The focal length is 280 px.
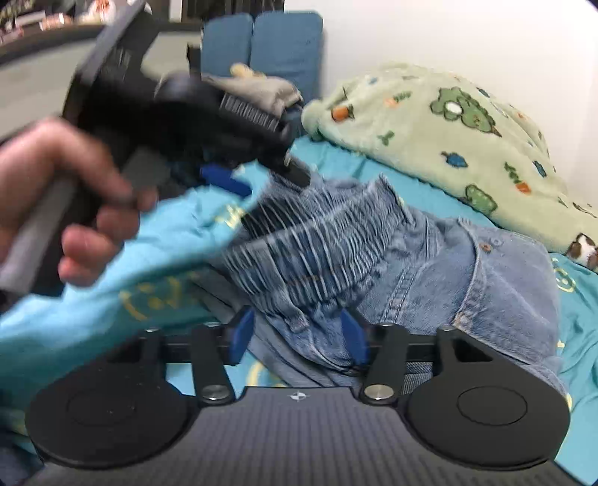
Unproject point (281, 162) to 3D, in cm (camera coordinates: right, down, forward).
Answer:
(-1.1, -5.2, 17.1)

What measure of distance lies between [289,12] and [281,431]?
139.0 centimetres

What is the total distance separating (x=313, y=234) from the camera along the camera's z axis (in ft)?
0.52

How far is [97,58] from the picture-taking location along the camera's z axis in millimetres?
85

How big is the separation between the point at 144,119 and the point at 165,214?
25.3 cm

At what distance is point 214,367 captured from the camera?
0.07 metres

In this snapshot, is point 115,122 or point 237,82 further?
point 237,82

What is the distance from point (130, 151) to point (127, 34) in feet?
0.23

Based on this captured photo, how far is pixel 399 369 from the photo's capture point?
0.07 m

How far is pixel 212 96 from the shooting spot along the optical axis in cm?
11.6

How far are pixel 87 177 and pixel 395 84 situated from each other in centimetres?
74.2

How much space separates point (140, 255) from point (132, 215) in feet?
0.49

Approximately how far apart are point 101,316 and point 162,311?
59 mm

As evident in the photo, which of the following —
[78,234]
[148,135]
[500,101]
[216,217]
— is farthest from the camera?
[500,101]

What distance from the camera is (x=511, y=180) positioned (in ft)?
1.44

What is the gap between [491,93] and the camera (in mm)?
793

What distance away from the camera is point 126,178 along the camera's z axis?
13.2 centimetres

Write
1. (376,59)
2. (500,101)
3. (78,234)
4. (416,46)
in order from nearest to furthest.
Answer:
1. (78,234)
2. (500,101)
3. (416,46)
4. (376,59)

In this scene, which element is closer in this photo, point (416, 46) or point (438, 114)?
point (438, 114)

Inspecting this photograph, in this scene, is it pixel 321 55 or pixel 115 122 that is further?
pixel 321 55

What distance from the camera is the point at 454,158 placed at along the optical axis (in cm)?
48.3

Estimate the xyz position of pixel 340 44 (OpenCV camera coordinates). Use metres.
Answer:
(0.178, -0.874, 0.980)

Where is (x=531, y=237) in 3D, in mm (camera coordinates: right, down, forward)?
(421, -13, 378)
